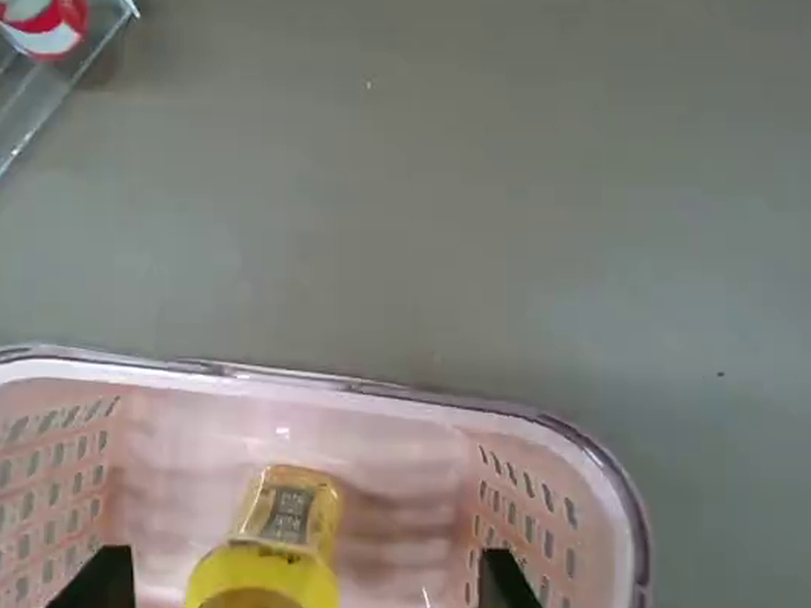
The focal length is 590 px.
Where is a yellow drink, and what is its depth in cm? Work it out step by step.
Location: (266, 582)
Edges: (186, 591), (336, 597)
Apparent size = √((336 − 186)² + (597 − 591)²) = 150 px
Actual size ≈ 5.8 cm
Depth = focal length × actual size ÷ apparent size = 590 × 5.8 ÷ 150 = 22.8 cm
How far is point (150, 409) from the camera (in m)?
0.385
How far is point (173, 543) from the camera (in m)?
0.395
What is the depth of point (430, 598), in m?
0.397
